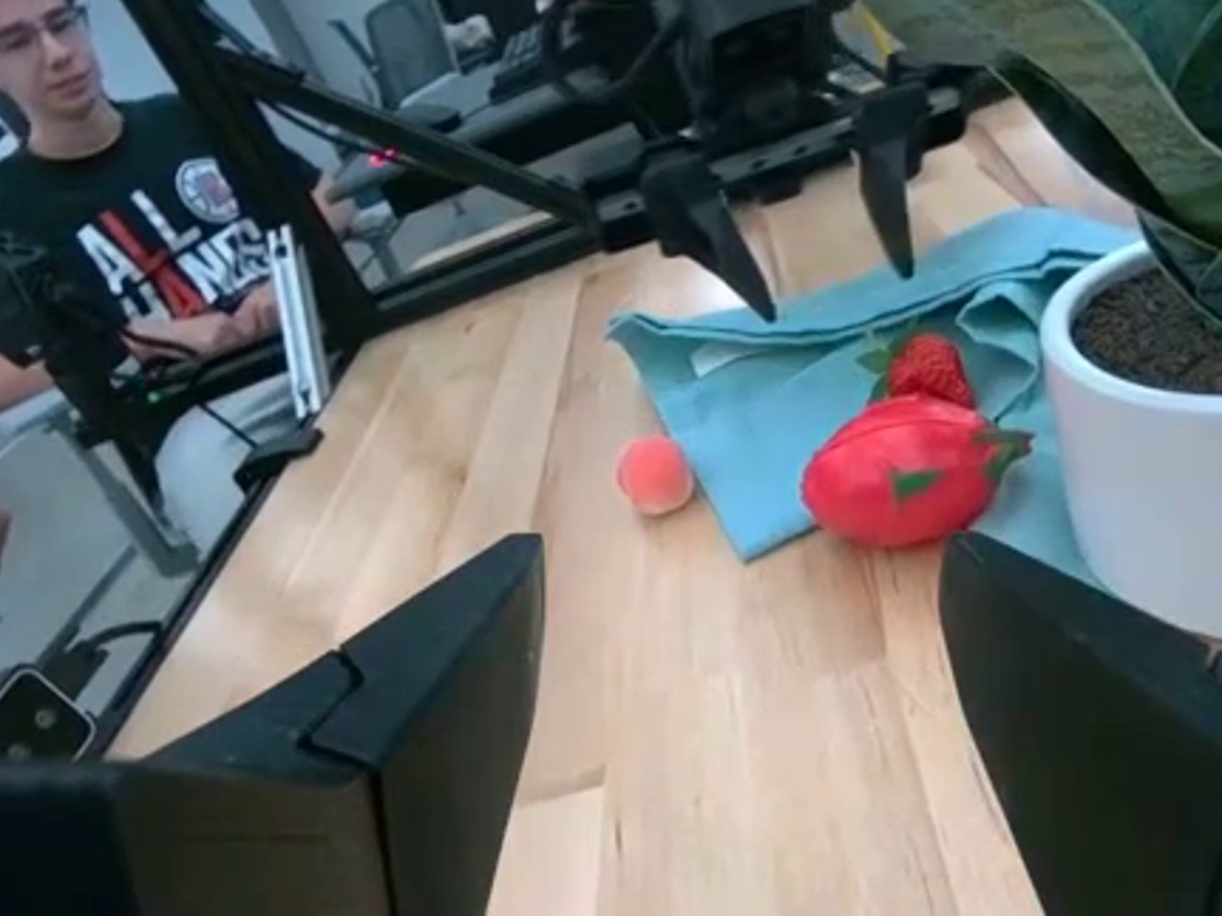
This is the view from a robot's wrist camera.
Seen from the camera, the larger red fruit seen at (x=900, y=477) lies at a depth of 29.3cm.
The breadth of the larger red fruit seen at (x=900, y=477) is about 5.4cm.
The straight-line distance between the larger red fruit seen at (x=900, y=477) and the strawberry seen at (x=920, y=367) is 8.5cm.
